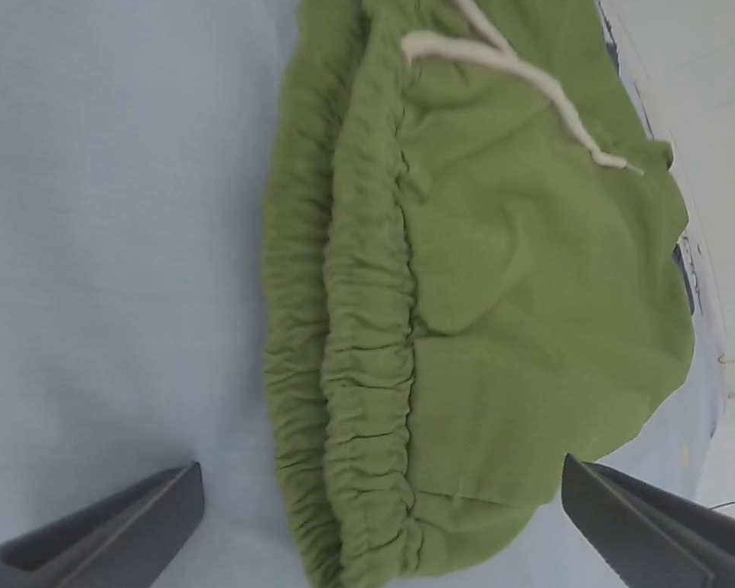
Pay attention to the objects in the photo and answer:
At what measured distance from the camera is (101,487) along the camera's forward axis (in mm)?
72

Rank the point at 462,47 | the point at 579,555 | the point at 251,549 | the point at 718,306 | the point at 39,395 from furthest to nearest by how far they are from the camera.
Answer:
1. the point at 718,306
2. the point at 579,555
3. the point at 462,47
4. the point at 251,549
5. the point at 39,395

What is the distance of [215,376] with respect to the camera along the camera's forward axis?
0.309ft

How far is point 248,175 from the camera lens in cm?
11.1

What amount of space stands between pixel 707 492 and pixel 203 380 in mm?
711

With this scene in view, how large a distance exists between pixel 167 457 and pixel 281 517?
0.113 ft

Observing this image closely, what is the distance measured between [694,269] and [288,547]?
93.6cm

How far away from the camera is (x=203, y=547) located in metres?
0.082

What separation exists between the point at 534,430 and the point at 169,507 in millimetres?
113

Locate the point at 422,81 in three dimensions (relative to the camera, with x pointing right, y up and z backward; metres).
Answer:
(0.018, 0.072, -0.124)

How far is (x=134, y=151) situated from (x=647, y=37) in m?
1.127

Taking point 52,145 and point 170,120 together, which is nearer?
point 52,145

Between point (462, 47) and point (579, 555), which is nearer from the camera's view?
point (462, 47)

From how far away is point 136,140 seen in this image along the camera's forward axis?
0.091 m

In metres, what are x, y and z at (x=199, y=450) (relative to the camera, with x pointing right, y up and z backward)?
(-0.040, -0.037, -0.088)

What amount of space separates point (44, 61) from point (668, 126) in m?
1.046

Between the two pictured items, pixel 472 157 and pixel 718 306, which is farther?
pixel 718 306

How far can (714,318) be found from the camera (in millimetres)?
669

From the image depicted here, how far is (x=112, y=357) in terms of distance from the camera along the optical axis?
8.0 centimetres

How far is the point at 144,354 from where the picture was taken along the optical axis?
8.5cm

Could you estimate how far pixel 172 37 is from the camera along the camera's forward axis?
10.1 centimetres

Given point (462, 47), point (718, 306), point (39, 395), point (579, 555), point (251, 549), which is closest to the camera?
point (39, 395)

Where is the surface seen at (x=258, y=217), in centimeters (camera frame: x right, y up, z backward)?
(-3.1, 2.2, -11.1)
